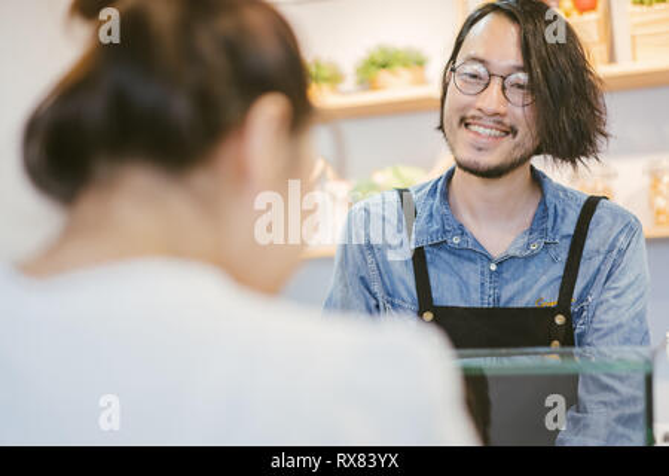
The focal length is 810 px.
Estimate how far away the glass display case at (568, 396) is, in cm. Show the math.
Opposite edges: (466, 393), (654, 393)
Physical size ≈ 16.9 cm
Apparent size = 654 - 466 = 188 px
Depth = focal length × physical size / apparent size = 810 × 16.9 / 188 = 72.8 cm
